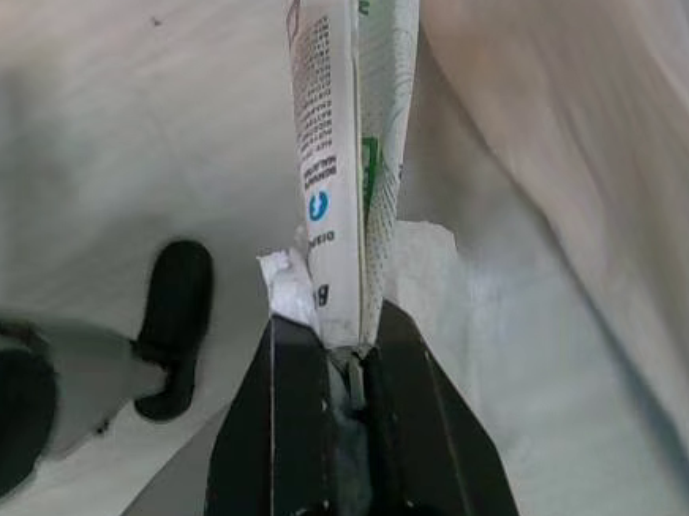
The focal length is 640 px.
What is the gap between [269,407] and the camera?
73mm

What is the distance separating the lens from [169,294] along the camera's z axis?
2.201 ft

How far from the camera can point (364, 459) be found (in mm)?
75

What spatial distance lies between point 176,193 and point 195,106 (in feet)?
0.320

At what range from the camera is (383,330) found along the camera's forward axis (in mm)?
84

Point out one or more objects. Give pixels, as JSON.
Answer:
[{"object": "wrapper", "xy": [343, 92]}]

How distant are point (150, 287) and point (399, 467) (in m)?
0.651

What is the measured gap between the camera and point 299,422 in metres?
0.071

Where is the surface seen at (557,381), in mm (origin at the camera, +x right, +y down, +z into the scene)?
(204, 118, 653)

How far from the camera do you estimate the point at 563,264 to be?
64.2 cm

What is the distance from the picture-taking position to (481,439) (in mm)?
75

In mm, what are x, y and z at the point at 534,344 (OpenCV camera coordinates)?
(184, 84, 653)

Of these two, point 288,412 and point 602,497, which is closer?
point 288,412

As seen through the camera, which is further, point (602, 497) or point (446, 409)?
point (602, 497)

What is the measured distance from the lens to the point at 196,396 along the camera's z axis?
69.7 centimetres

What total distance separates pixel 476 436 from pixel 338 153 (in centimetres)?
3.7

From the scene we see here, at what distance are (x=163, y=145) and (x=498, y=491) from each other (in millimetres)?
674
